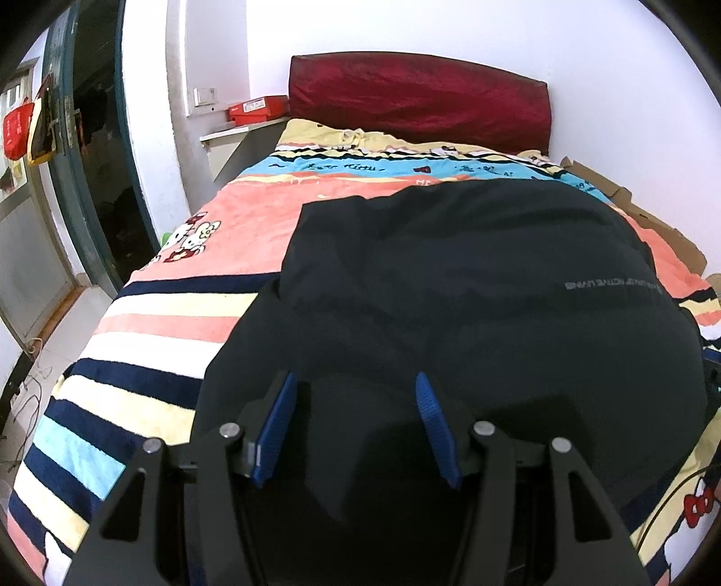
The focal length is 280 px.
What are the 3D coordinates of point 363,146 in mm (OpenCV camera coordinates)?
(32, -698, 1091)

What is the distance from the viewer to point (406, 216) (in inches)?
8.43

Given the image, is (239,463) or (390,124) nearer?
(239,463)

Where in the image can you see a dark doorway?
[104,157]

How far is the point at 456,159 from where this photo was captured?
0.963m

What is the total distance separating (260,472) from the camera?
0.064m

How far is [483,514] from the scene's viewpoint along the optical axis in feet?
0.144

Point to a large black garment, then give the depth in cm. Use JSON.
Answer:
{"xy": [451, 279], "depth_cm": 17.3}

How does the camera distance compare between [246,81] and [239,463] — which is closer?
[239,463]

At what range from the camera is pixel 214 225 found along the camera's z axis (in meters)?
0.512

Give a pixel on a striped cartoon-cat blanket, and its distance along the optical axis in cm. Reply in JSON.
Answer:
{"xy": [148, 324], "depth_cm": 28.5}

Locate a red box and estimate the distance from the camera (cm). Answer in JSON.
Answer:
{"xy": [257, 107], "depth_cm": 101.9}

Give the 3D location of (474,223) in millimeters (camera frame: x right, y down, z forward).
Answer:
(95, -64, 201)

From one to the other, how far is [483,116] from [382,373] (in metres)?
1.544

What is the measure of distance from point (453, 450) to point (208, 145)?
4.418ft

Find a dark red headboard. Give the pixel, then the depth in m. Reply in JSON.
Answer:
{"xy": [419, 99], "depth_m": 1.085}

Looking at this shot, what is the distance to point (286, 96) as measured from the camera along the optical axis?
113.8 centimetres

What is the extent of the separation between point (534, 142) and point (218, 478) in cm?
178.5

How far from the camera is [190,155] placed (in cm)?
88.0

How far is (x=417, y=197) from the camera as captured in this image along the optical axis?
216mm

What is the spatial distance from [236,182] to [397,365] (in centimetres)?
85.8

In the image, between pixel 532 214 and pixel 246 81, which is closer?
pixel 532 214
